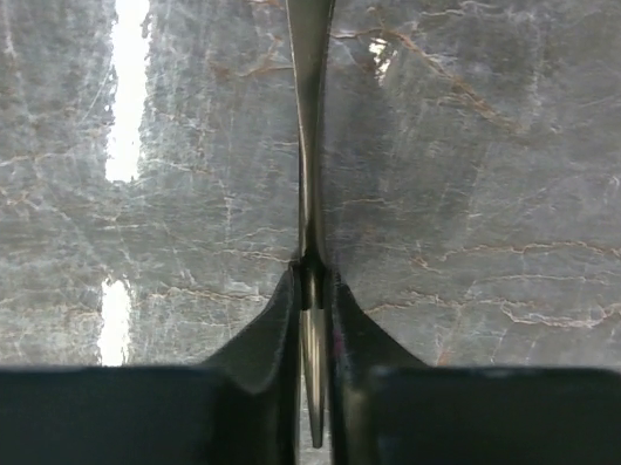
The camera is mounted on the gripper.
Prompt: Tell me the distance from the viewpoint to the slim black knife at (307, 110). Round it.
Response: About 12 cm.

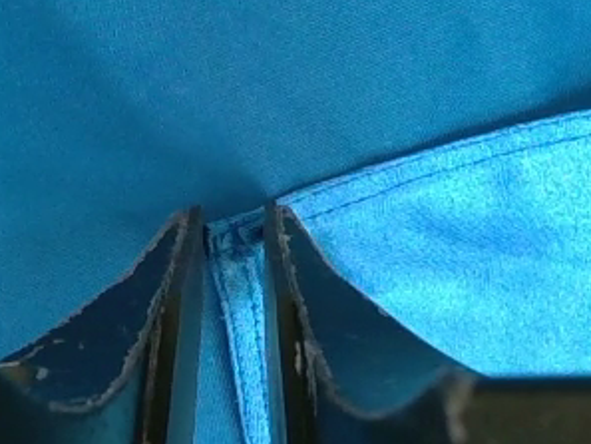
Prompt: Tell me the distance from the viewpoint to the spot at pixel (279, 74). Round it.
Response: About 14 cm.

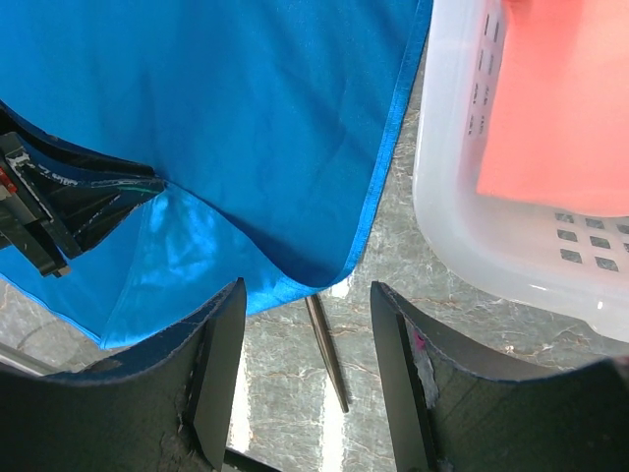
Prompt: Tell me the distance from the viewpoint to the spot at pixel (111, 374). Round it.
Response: About 7 cm.

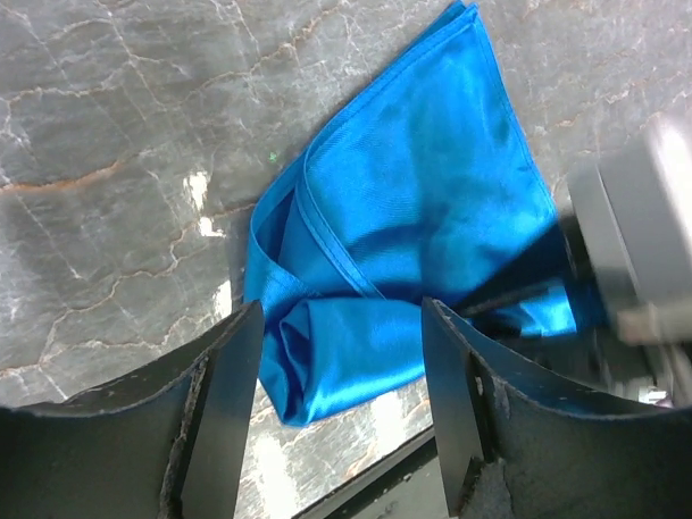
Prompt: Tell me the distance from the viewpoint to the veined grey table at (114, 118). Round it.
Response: About 15 cm.

